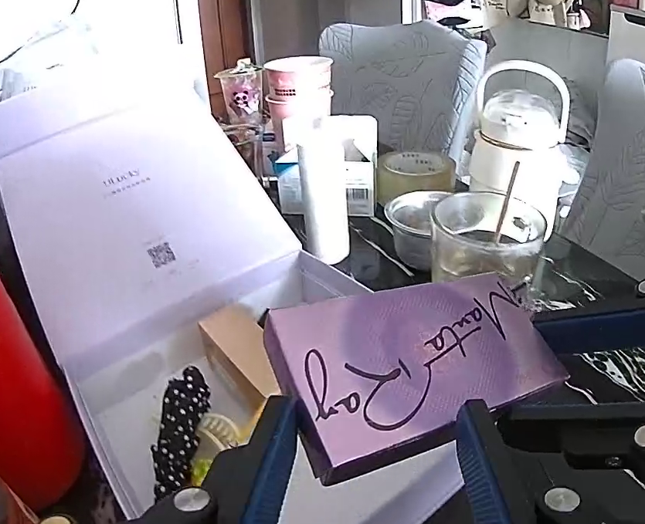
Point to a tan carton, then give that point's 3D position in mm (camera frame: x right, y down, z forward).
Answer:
(238, 353), at (-58, 62, 315)

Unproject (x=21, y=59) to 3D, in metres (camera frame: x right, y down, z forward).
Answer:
(-0.380, -0.253, 0.464)

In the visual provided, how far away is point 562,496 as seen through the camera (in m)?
0.071

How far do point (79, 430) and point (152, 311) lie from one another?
0.350 feet

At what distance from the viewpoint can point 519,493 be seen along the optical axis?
75 mm

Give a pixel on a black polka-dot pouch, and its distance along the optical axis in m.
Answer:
(176,427), 0.275 m

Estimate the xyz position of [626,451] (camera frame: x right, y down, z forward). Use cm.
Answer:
(7.8, 4.9, 9.7)

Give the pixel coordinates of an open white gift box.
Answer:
(127, 243)

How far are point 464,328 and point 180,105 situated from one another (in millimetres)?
404

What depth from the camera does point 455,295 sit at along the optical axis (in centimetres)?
15.2

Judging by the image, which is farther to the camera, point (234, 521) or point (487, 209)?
point (487, 209)

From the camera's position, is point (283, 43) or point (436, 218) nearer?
point (436, 218)

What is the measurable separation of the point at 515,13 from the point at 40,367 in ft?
8.173

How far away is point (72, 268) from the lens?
1.110 ft

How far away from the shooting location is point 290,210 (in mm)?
580

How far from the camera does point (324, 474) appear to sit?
110mm

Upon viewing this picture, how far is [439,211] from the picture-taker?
34.3 centimetres

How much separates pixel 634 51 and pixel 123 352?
1.815 metres

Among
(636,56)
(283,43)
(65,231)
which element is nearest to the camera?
(65,231)

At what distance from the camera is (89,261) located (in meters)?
0.345
